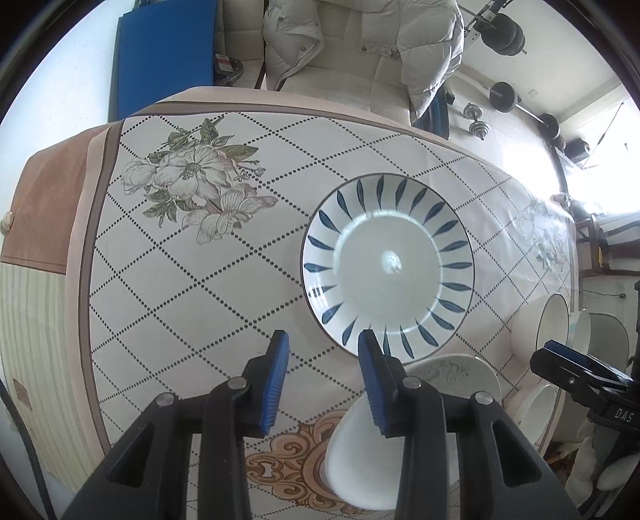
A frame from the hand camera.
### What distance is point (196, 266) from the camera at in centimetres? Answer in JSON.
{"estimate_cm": 20.8}

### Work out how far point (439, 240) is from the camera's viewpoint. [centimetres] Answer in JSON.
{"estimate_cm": 24.1}

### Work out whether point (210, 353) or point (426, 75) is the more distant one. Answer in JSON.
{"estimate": "point (426, 75)"}

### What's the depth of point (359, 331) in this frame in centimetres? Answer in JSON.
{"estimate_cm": 21.8}

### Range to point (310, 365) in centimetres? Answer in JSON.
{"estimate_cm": 21.6}

